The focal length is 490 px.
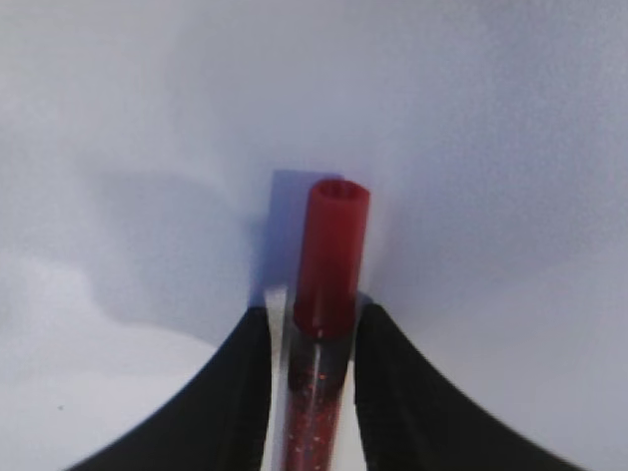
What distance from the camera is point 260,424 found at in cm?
10.3

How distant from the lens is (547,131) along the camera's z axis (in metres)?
0.098

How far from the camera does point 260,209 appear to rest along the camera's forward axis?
0.104 metres

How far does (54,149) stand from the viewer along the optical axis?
95 millimetres

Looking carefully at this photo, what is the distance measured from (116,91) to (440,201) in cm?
6.8

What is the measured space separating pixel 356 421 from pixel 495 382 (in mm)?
39

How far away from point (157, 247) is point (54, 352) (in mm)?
41

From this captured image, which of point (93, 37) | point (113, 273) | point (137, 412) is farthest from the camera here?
point (137, 412)

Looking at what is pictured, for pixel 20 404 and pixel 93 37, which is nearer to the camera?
pixel 93 37

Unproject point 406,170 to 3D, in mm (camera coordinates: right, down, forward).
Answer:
(19, -14, 101)

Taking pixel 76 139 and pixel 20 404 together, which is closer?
pixel 76 139

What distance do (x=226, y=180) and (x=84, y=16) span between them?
1.48 inches

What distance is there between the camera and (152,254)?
108mm

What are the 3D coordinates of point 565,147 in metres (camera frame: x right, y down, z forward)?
(0.051, -0.018, 0.100)

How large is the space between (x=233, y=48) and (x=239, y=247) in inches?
1.66

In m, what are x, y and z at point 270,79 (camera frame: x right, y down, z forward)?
(-0.008, -0.029, 0.090)

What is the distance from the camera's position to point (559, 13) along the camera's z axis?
0.087 meters

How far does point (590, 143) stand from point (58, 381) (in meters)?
0.135

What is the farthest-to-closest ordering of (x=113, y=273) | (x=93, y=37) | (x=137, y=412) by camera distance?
1. (x=137, y=412)
2. (x=113, y=273)
3. (x=93, y=37)

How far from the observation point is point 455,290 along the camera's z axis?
0.117 m

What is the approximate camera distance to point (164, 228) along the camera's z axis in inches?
4.12

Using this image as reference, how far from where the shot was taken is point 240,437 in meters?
0.079

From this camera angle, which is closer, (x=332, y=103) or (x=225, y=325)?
(x=332, y=103)
